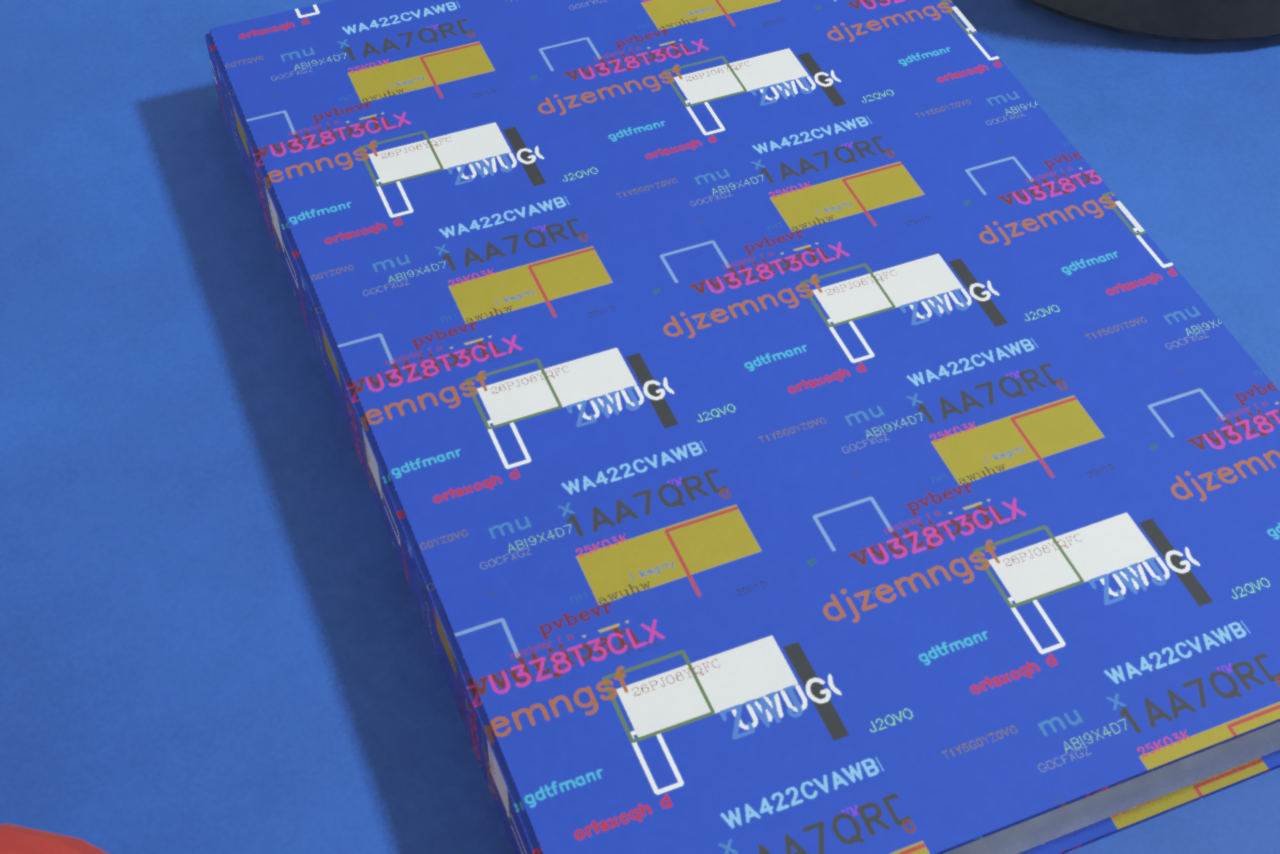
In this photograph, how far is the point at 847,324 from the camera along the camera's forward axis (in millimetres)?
272

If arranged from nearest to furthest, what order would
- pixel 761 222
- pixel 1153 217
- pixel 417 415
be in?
pixel 417 415 → pixel 761 222 → pixel 1153 217

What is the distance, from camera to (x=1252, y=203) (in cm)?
31.7

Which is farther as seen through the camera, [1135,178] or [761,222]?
[1135,178]

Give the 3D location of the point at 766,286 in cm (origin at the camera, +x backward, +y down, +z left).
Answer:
(-27.6, -2.2, -2.0)

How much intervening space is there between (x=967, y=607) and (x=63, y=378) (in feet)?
0.49

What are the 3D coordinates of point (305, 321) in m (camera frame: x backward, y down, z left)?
(-0.293, -0.018, 0.056)

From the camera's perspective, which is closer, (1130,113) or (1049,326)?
(1049,326)

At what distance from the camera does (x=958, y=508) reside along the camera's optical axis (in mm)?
249

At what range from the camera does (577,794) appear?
21.9 cm

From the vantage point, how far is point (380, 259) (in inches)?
10.97

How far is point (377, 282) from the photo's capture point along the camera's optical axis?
0.28m

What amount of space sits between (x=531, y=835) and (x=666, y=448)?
2.50 inches

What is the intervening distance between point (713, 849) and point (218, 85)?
0.581ft

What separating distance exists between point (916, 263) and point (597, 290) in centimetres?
5.2

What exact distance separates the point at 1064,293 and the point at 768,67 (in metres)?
0.07

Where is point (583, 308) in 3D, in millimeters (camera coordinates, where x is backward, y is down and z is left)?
(-273, -19, 9)

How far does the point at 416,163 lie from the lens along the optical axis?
29.3 centimetres

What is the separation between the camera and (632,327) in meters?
0.27

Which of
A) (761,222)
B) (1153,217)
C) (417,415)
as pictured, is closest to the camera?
(417,415)

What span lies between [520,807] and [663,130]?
0.423 feet

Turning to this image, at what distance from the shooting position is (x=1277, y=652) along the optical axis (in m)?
0.23
